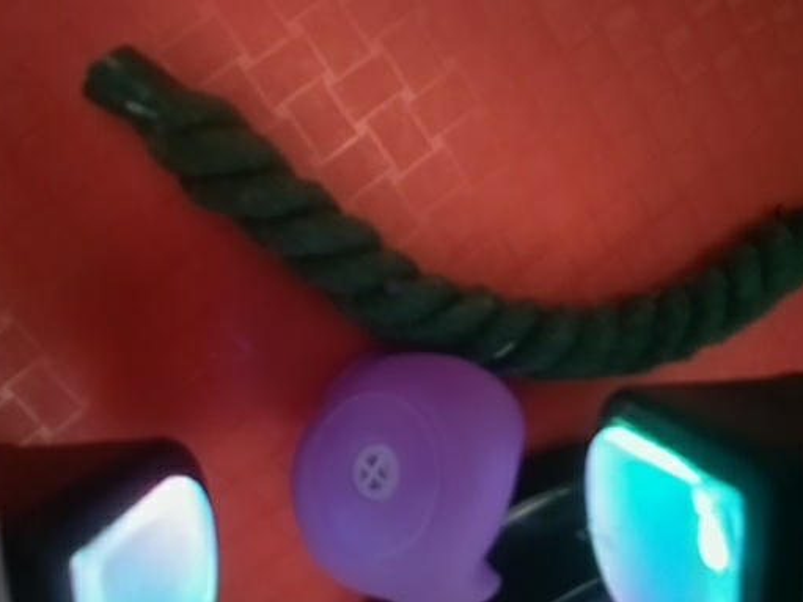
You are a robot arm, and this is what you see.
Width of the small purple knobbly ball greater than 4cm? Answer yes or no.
No

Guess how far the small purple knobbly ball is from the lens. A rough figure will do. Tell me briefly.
The distance between the lens and the small purple knobbly ball is 6cm.

